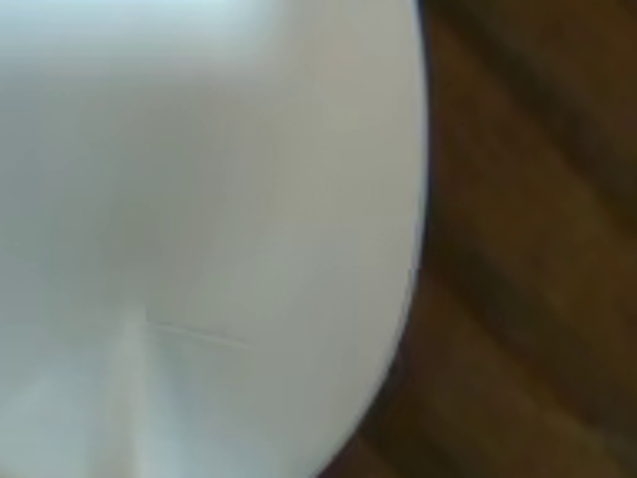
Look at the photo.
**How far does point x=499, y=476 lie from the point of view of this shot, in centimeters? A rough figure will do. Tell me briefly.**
Point x=499, y=476 lies at roughly 10 centimeters from the camera.

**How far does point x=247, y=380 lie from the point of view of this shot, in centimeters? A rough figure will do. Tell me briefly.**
Point x=247, y=380 lies at roughly 8 centimeters from the camera.

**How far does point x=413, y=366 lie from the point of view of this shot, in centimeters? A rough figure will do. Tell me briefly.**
Point x=413, y=366 lies at roughly 9 centimeters from the camera.

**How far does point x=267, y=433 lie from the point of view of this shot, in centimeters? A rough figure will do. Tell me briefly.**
Point x=267, y=433 lies at roughly 8 centimeters from the camera.

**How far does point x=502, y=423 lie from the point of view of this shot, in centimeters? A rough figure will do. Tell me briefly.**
Point x=502, y=423 lies at roughly 10 centimeters from the camera.

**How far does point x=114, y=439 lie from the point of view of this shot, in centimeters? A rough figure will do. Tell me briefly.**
Point x=114, y=439 lies at roughly 8 centimeters from the camera.

